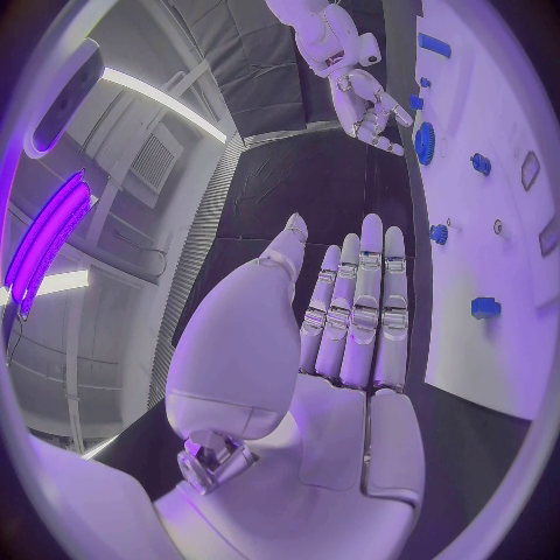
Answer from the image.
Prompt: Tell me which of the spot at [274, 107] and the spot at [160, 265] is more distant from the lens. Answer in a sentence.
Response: As for the spot at [274, 107] and the spot at [160, 265], the farther away is the spot at [160, 265].

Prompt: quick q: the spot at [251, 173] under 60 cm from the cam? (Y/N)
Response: N.

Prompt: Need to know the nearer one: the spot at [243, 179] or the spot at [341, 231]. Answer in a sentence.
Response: The spot at [243, 179] and the spot at [341, 231] differ in depth, and the closer of them is the spot at [341, 231].

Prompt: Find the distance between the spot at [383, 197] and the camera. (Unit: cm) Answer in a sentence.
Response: The distance between the camera and the spot at [383, 197] comes out to 67.1 cm.

